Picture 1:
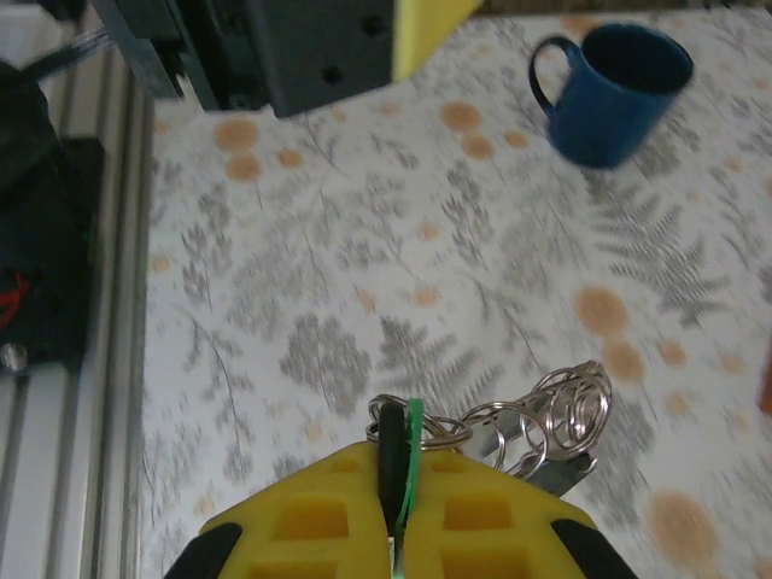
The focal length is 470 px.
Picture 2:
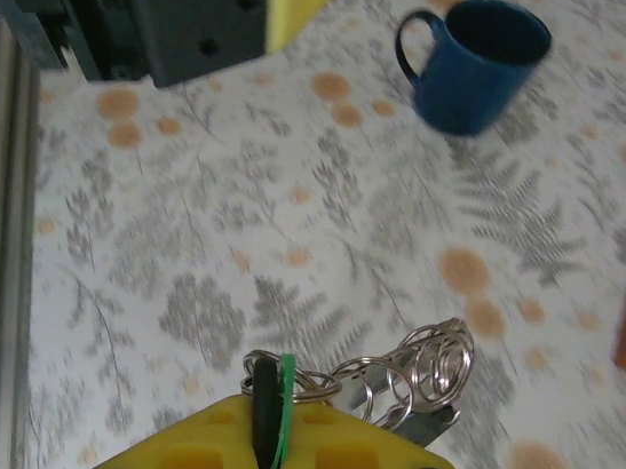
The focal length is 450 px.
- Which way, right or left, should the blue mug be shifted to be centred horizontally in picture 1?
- left
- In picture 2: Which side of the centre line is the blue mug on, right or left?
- right
